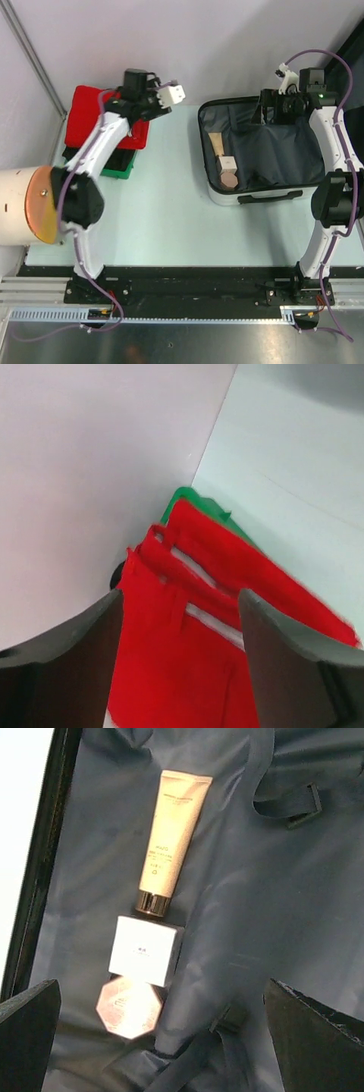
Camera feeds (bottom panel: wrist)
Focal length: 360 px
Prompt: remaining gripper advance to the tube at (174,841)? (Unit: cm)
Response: 22.0 cm

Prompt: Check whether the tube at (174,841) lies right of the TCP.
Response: Yep

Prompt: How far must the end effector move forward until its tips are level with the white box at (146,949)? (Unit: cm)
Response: 13.1 cm

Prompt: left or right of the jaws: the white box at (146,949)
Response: Left

